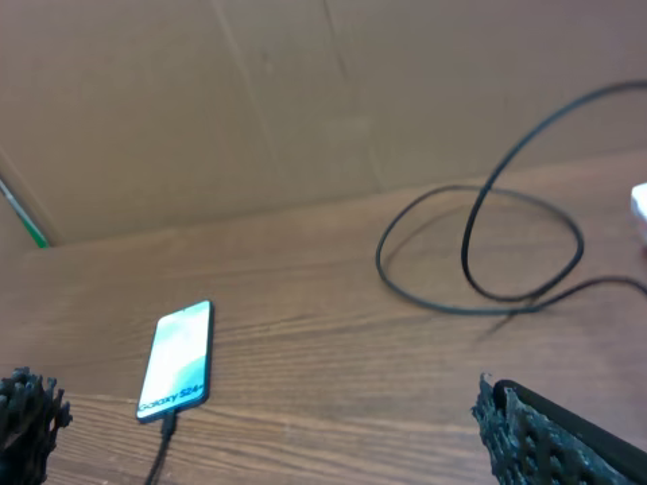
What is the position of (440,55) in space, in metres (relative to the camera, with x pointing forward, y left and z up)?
(0.529, -0.136, 0.220)

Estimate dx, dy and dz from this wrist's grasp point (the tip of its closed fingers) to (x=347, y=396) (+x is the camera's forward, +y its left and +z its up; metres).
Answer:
(0.271, -0.029, -0.093)

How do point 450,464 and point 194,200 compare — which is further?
point 194,200

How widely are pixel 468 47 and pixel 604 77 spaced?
0.14 meters

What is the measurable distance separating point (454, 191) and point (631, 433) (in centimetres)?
35.2

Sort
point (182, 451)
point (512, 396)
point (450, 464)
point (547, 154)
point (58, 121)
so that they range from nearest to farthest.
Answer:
1. point (512, 396)
2. point (450, 464)
3. point (182, 451)
4. point (547, 154)
5. point (58, 121)

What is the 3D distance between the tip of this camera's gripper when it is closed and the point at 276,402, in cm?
30.7

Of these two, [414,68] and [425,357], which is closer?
[425,357]

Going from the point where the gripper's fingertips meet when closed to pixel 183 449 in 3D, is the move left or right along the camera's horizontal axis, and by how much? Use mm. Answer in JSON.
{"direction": "left", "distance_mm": 110}

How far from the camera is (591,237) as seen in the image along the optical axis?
436mm

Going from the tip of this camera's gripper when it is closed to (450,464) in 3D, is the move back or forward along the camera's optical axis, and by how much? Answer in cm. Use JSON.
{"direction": "forward", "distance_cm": 20.2}

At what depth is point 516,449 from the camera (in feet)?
0.29

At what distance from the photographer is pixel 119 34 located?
0.62 meters

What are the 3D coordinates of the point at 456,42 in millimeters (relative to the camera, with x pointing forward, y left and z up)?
(517, -151, 229)

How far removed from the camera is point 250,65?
23.33 inches

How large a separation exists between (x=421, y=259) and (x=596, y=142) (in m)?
0.26

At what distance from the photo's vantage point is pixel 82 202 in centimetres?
86.1

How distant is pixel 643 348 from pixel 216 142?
57.8 centimetres

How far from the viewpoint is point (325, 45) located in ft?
1.81

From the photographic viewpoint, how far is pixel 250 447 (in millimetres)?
350

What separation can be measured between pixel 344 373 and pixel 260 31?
43.9 centimetres

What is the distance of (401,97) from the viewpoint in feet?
1.86

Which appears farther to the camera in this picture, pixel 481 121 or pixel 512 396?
pixel 481 121

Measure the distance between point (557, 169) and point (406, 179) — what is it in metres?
0.18

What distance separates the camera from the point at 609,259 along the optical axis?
406 millimetres

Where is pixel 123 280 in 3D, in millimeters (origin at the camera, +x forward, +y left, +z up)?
(683, 326, -63)

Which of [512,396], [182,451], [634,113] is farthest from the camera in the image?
[634,113]
